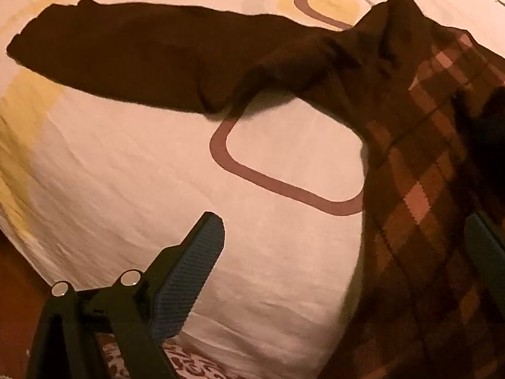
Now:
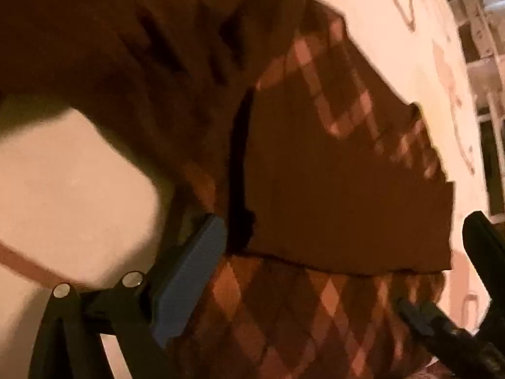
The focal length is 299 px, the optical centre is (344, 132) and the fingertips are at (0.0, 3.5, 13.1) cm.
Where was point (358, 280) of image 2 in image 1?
out of view
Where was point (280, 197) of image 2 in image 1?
[452, 145]
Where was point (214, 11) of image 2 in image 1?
[370, 35]
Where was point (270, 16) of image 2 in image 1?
[407, 36]
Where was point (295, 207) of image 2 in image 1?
[467, 152]
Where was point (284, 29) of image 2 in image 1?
[419, 42]
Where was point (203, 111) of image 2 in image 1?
[379, 94]
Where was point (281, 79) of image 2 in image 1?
[432, 75]
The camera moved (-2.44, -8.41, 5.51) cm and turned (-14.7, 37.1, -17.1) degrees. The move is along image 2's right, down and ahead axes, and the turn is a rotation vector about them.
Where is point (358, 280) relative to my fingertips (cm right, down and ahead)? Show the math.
Match in image 1: out of view, so can't triangulate
Estimated depth ≈ 21.4 cm
Right of the camera ≈ 1.1 cm
Down from the camera ≈ 11.6 cm
From the fingertips = (right, down, depth) - fingertips = (1.1, 11.6, 21.4) - (0.0, 3.5, 13.1) = (1.1, 8.1, 8.3) cm
Between the fingers? no
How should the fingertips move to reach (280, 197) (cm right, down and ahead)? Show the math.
Match in image 1: (452, 145)
Lens distortion: small
With the camera's turn undone = (452, 145) rotated by (14.7, -37.1, 17.1) degrees = (257, 68)
Parallax in y = 68 - 197 = -129 px
Pixels from centre = 68 - 132 = -64 px
Depth = (focal length * move down - pixels from centre * move ahead) / parallax = (299 * (-8.41) - (-64) * 5.51) / (-129) = (-2514.59 - (-352.64)) / (-129) = -2161.95 / (-129) = 16.8 cm
Right of the camera ≈ -3.7 cm
Down from the camera ≈ 3.8 cm
From the fingertips = (right, down, depth) - fingertips = (-3.7, 3.8, 16.8) - (0.0, 3.5, 13.1) = (-3.7, 0.3, 3.7) cm
Between the fingers? no
